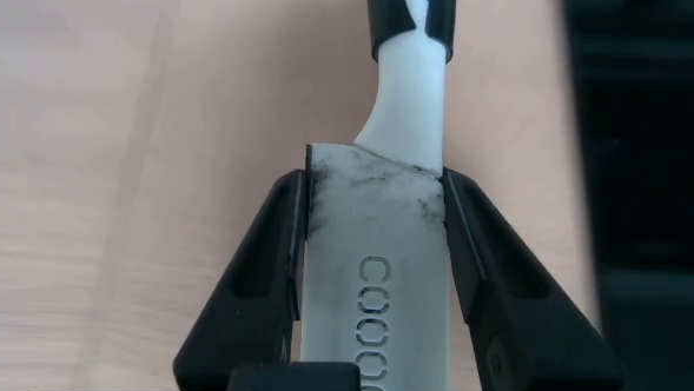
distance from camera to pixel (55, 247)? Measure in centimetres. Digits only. 17.1
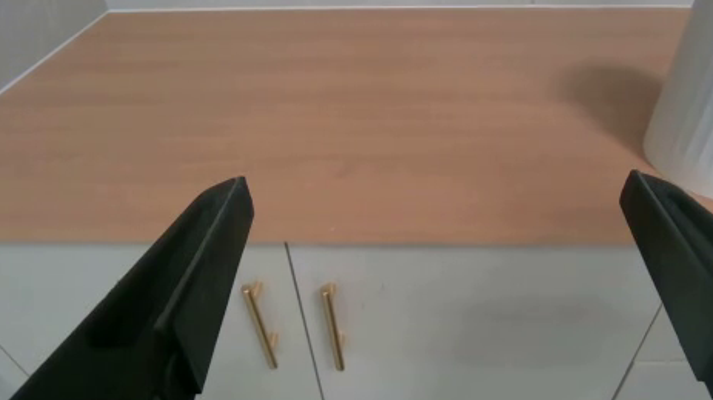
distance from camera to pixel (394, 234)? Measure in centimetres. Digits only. 45.6
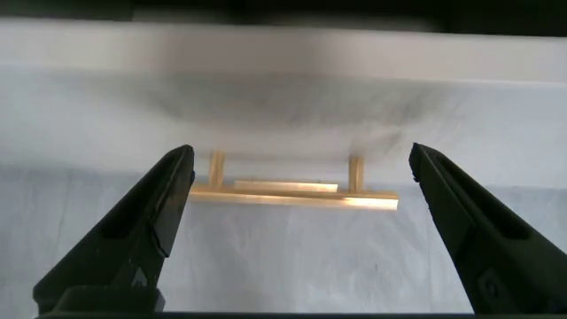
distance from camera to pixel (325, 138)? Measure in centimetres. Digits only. 16.7
